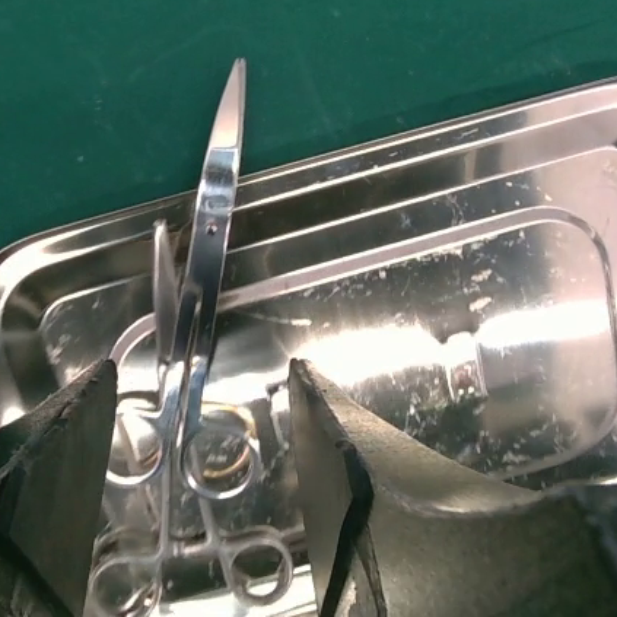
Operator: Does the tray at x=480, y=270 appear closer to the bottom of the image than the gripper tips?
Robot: no
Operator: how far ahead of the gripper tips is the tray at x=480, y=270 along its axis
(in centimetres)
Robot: 4.1 cm
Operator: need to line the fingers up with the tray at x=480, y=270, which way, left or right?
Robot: right
